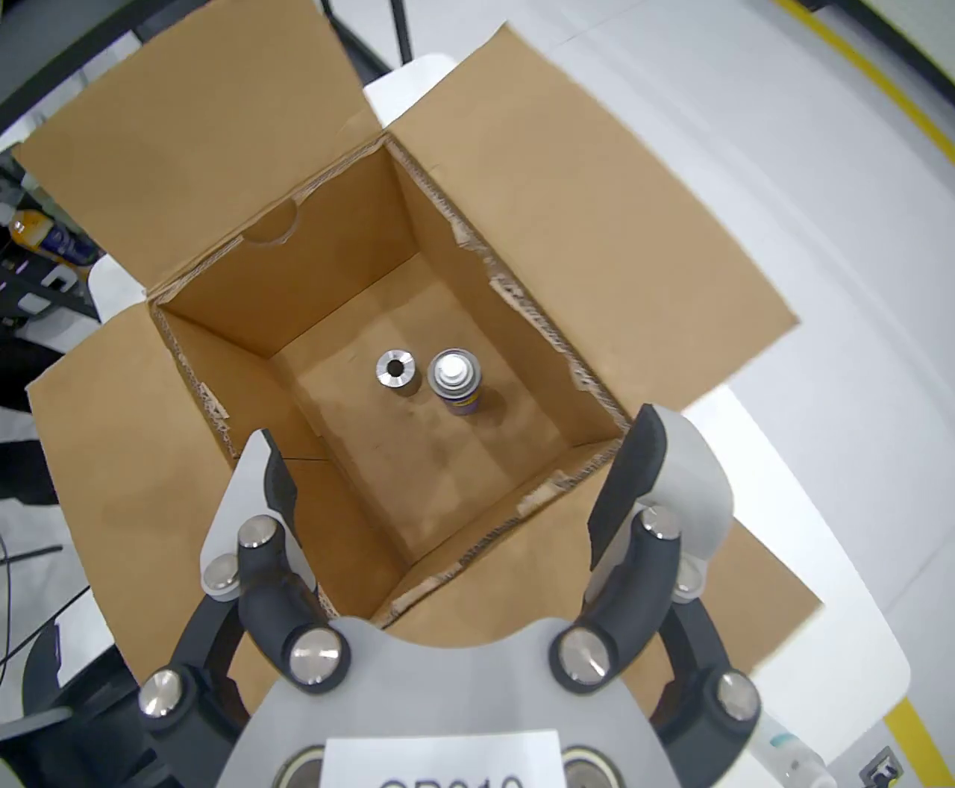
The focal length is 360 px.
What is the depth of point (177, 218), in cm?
25.5
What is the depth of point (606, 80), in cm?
122.0
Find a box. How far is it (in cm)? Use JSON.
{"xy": [293, 239], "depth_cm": 30.6}
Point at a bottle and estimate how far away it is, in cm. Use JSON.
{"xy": [787, 759], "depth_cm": 26.3}
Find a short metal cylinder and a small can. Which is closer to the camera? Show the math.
Short metal cylinder: pixel (396, 370), depth ≈ 36.7 cm
Small can: pixel (452, 370), depth ≈ 29.3 cm
Depths: 29.3 < 36.7
Closer to the camera: small can
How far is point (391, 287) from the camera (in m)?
0.421
